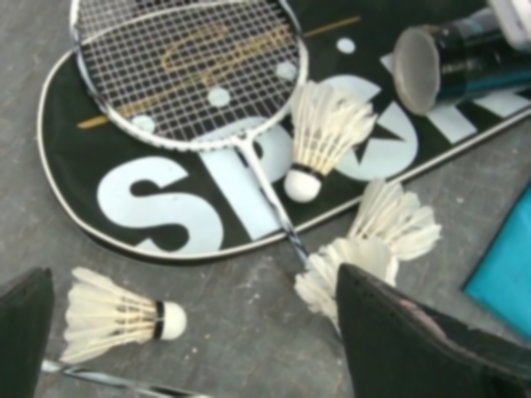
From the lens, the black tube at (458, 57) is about 37.4 cm away.
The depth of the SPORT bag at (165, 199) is 36.4 cm.
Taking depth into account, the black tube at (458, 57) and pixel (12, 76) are 36.7 cm apart.
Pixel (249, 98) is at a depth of 41.5 cm.
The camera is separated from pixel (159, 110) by 39.9 cm.
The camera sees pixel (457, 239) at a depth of 40.4 cm.
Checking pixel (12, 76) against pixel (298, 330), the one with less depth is pixel (298, 330).
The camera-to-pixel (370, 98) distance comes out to 43.6 cm.
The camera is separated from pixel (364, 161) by 40.7 cm.
